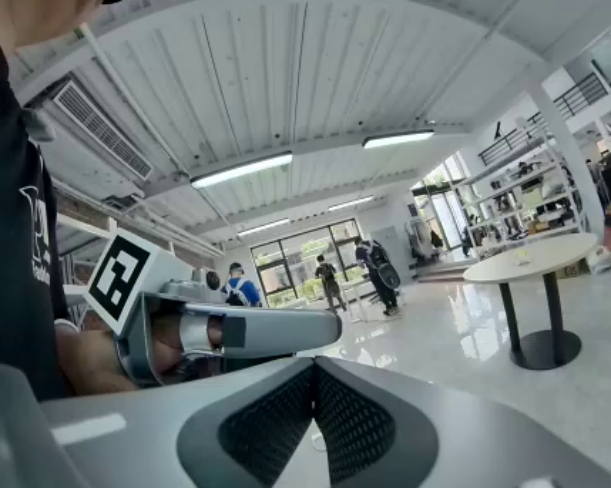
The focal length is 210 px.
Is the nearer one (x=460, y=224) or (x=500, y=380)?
(x=500, y=380)

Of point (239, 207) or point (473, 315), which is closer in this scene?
point (473, 315)

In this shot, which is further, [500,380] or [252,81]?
[252,81]

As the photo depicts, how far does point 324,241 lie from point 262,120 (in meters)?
3.50

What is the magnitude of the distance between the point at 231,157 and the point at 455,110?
345.3 centimetres

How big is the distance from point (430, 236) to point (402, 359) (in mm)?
4494

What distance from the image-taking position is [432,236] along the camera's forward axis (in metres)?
5.42

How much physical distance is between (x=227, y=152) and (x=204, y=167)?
0.36m

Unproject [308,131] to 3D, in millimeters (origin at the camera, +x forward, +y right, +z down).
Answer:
(2562, 26, -1427)

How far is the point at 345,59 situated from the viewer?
63.59 inches

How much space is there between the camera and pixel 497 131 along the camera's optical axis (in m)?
2.35

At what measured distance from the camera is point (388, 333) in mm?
2756

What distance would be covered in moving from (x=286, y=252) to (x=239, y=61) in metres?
4.08

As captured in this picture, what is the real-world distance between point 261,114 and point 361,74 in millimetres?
1102

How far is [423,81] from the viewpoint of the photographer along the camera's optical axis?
2.03 m

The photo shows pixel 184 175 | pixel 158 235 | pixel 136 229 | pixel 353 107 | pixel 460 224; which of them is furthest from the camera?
pixel 460 224

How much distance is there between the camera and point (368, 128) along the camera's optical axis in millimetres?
2808

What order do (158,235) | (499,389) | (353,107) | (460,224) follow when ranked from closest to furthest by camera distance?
(499,389) < (353,107) < (158,235) < (460,224)

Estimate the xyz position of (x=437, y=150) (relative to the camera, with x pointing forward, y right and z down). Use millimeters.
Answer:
(4022, 2857, -2090)

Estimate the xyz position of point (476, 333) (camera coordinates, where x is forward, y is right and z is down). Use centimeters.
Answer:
(171.6, 174.4, 90.8)

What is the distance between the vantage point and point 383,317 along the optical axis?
355.0 centimetres

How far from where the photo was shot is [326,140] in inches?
108.28

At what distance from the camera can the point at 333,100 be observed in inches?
83.98
